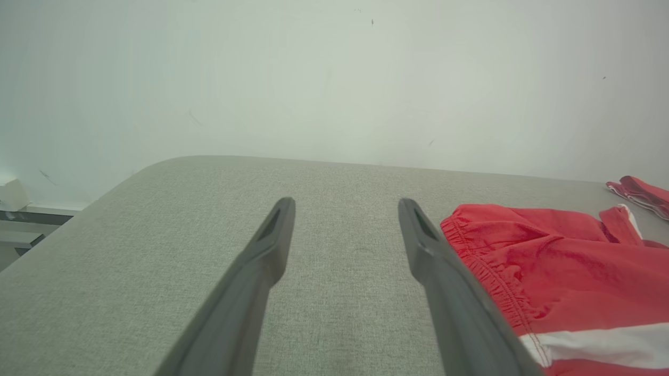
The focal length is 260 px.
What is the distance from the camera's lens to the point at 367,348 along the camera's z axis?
7.43 inches

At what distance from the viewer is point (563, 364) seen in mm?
160

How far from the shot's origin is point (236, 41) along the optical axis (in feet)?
1.739

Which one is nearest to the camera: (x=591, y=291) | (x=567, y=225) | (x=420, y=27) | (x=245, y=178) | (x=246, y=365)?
(x=246, y=365)

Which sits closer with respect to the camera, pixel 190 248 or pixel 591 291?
pixel 591 291

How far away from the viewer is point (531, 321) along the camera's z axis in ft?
0.578

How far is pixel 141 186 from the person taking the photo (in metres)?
0.377

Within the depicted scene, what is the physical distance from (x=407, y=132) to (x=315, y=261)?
18.57 inches

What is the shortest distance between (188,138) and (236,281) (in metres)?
0.670

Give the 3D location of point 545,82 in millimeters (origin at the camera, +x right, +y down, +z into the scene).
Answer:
(489, -245, 569)

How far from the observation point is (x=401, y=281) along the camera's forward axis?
235mm

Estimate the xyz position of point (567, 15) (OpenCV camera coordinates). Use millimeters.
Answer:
(494, -366, 502)

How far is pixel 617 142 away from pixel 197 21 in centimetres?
106.4

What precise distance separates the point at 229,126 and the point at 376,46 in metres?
0.382

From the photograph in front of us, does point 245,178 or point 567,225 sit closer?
point 567,225

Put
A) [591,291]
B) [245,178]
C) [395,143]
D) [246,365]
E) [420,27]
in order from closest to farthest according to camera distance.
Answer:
[246,365]
[591,291]
[245,178]
[420,27]
[395,143]

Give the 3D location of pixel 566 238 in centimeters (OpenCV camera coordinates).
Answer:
(21.7, 4.8, 23.5)

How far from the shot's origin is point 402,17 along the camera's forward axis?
509 millimetres

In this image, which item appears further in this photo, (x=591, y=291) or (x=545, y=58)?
(x=545, y=58)

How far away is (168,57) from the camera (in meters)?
0.543

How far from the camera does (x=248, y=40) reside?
53.0 centimetres

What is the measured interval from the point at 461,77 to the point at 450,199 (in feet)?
1.159

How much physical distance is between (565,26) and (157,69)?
35.16 inches
